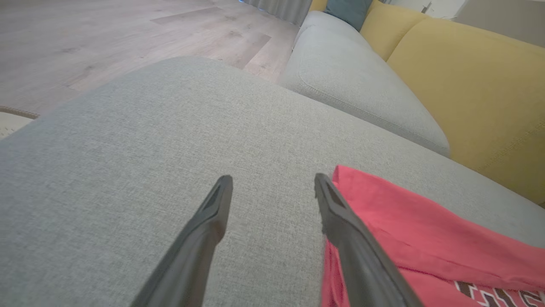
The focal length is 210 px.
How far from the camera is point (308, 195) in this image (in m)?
0.212

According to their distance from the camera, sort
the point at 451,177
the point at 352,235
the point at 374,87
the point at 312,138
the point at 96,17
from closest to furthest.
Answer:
the point at 352,235
the point at 312,138
the point at 451,177
the point at 374,87
the point at 96,17

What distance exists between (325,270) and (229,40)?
71.98 inches

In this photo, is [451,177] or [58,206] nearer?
[58,206]

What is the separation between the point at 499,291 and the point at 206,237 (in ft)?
1.041

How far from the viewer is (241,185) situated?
196mm

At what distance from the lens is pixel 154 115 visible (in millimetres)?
231

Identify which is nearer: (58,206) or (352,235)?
(352,235)

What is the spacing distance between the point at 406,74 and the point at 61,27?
5.913ft

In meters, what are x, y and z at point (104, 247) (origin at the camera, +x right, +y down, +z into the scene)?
(-0.111, 0.056, 0.133)

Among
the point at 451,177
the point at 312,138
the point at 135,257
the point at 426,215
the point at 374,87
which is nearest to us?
the point at 135,257

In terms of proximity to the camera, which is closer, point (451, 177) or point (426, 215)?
point (426, 215)

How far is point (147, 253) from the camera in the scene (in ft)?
0.454

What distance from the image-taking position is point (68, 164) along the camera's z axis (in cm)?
16.4

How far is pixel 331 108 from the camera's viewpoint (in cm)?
41.5

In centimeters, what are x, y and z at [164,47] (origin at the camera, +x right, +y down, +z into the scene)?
(-61.9, -65.9, 116.6)

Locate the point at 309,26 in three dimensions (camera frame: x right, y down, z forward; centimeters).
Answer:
(24.4, -90.2, 135.9)

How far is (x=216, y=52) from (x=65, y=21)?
0.809 m

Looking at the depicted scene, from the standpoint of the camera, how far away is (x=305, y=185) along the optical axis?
221 mm

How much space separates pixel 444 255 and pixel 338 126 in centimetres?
21.8

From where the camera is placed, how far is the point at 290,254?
16.7 cm

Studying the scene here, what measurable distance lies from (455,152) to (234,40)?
1.654 m

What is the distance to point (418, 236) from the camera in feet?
0.696
